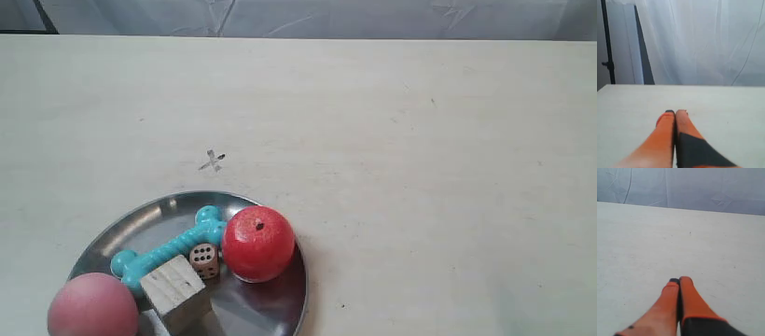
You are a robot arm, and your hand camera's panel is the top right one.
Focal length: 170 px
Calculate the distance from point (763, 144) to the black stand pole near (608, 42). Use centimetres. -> 71.7
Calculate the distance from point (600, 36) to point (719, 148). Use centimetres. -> 99.5
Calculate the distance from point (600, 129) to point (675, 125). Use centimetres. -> 45.6
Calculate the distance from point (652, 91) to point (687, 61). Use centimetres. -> 25.8
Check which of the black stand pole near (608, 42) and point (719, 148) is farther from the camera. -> black stand pole near (608, 42)
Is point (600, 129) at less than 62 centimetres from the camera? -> Yep
